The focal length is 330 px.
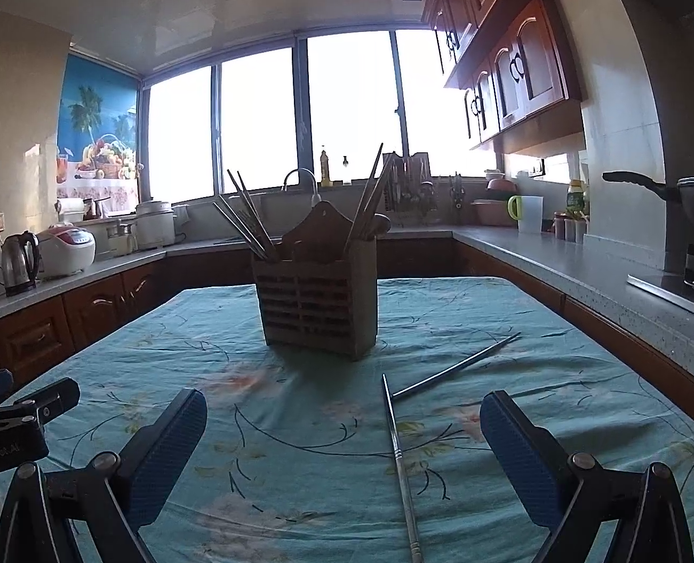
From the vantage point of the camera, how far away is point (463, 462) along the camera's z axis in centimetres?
19.5

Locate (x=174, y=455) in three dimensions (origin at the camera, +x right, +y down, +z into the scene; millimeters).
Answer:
(-49, 49, 75)

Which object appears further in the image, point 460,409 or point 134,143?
point 134,143

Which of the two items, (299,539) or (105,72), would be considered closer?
(299,539)

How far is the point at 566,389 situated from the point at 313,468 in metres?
0.246

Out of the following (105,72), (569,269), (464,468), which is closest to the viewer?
(464,468)

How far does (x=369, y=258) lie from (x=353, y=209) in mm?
1582

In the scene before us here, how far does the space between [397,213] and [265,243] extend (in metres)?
1.462

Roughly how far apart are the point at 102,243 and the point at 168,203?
19.66 inches

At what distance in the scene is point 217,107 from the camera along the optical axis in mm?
2042

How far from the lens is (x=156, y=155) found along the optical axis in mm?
2150

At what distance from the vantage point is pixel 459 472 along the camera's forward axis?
0.611 ft

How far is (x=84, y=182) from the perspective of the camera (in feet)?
5.042

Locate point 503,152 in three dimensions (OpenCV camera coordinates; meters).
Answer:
(1.009, -0.846, 1.840)

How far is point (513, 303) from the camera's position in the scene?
530 mm

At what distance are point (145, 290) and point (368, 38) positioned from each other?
215.5 cm

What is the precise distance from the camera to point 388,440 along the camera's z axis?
0.764 ft

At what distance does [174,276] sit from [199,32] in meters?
1.735

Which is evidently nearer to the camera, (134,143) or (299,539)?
(299,539)

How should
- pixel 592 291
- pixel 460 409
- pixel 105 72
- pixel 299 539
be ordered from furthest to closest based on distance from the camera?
1. pixel 105 72
2. pixel 592 291
3. pixel 460 409
4. pixel 299 539

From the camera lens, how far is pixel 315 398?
300 mm

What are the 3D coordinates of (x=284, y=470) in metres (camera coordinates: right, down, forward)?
(-0.044, 0.134, 0.203)

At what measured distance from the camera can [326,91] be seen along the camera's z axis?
1986mm
